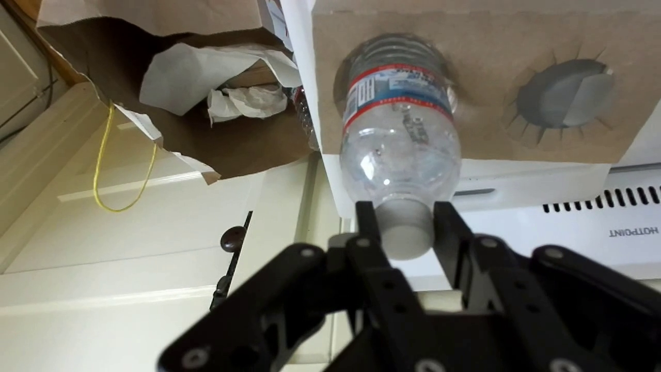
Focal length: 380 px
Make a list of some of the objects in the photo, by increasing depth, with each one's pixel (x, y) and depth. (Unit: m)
- brown paper bag: [493, 49], 0.225 m
- white Hotpoint appliance: [610, 215], 0.412 m
- brown paper bag: [113, 43], 0.473 m
- crumpled white paper: [179, 77], 0.543 m
- crumpled white paper: [261, 102], 0.601 m
- white cabinet: [84, 287], 0.824 m

